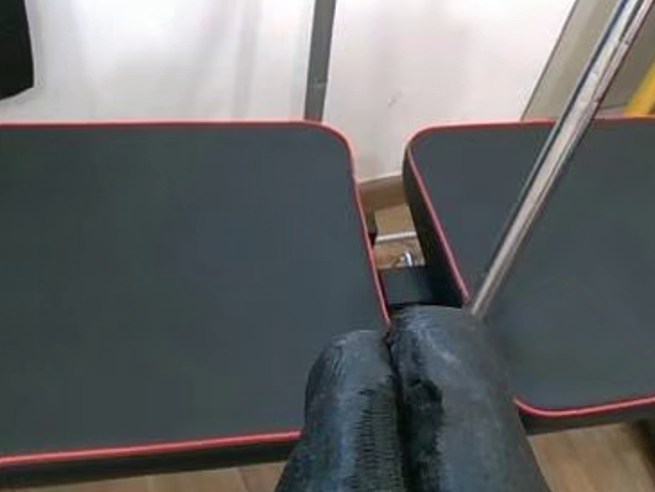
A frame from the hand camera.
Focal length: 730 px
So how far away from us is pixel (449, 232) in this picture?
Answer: 535 mm.
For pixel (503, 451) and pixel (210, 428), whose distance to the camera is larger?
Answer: Pixel (210, 428).
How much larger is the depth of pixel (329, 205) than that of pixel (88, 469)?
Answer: 131 mm.
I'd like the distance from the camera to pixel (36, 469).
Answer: 398 mm.
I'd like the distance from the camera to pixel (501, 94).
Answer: 1046 mm.
